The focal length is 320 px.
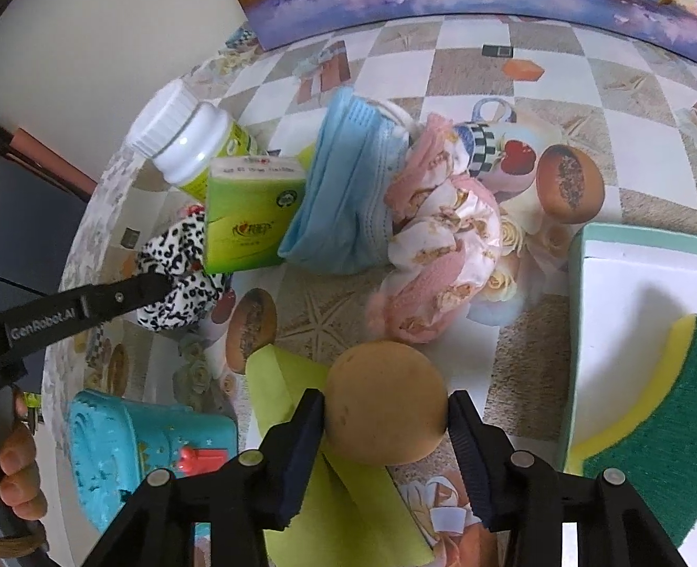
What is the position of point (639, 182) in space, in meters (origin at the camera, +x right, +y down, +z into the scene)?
(0.158, -0.062, 0.118)

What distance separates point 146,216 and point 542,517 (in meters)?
0.37

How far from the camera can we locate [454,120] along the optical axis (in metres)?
0.18

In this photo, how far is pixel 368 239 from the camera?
0.491ft

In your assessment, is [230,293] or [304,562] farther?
[230,293]

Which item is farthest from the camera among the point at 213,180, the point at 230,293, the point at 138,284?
the point at 230,293

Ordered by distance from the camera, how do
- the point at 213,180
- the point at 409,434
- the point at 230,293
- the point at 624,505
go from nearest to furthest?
the point at 624,505
the point at 409,434
the point at 213,180
the point at 230,293

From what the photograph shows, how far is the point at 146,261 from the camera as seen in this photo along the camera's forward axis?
0.545 feet

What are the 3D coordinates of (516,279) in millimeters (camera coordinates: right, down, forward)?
(78, -3, 137)

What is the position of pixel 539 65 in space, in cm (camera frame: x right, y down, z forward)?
(13.3, -16.7, 16.7)

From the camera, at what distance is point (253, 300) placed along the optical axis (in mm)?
197

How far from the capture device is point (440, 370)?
13.9 cm

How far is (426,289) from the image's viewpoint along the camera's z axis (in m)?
0.12

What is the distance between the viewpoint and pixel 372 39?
250 mm

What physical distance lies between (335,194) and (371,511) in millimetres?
144

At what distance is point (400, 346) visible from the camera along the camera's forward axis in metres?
0.12

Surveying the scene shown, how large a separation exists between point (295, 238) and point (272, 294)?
0.207ft

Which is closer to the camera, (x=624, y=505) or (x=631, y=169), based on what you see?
(x=624, y=505)

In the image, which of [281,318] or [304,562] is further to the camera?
[281,318]

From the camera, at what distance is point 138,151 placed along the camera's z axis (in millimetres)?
151

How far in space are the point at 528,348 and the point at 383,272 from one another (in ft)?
0.27

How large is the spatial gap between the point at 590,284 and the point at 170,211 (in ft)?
1.10

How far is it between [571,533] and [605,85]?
10.80 inches
